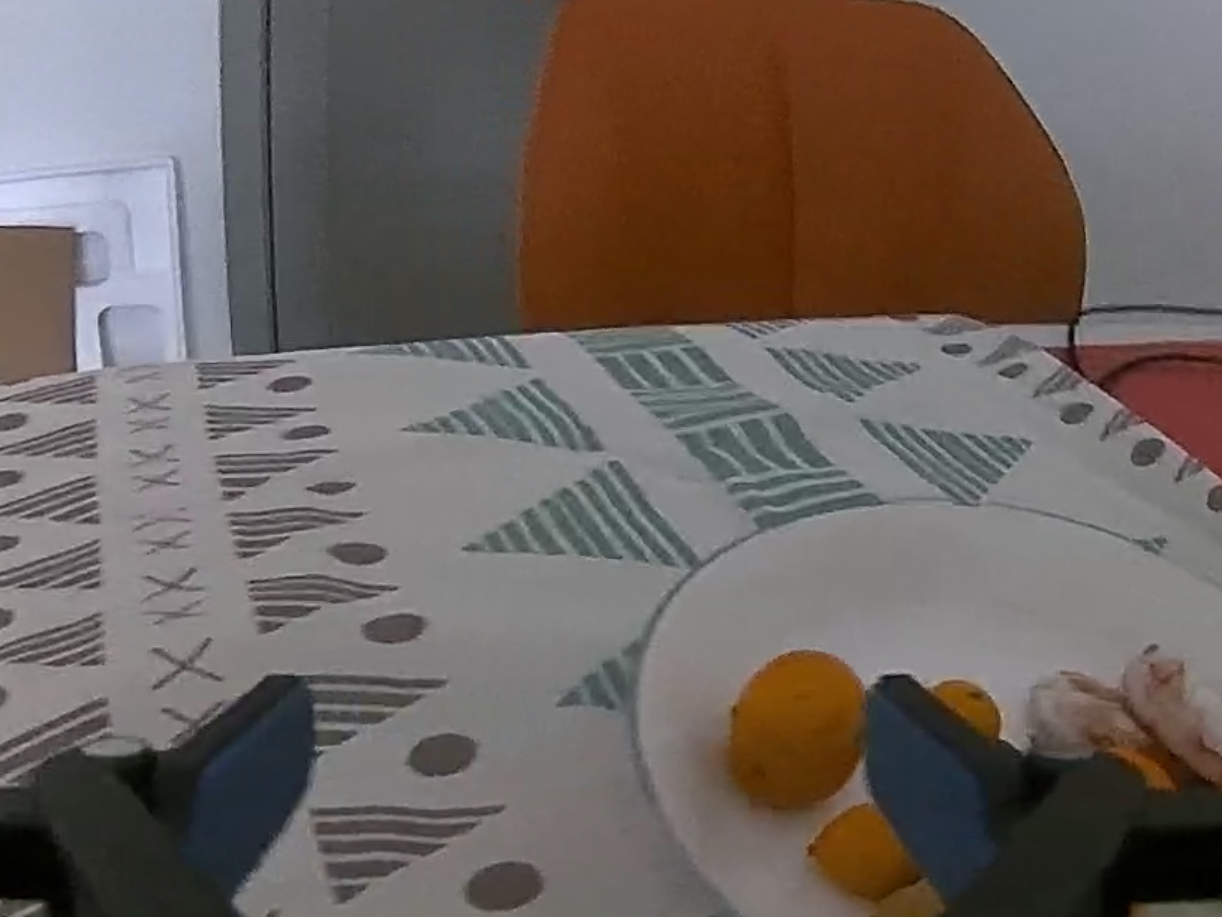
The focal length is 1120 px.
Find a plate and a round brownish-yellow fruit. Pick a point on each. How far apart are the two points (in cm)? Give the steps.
Plate: pixel (992, 595), depth ≈ 33.0 cm
Round brownish-yellow fruit: pixel (800, 710), depth ≈ 26.0 cm
Difference across the image ≈ 7.6 cm
Depth difference = 33.0 - 26.0 = 7.0 cm
Total distance = sqrt(difference across the image^2 + depth difference^2) = sqrt(7.6^2 + 7.0^2) = 10.3 cm
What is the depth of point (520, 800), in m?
0.28
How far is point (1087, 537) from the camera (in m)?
0.33
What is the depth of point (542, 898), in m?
0.25
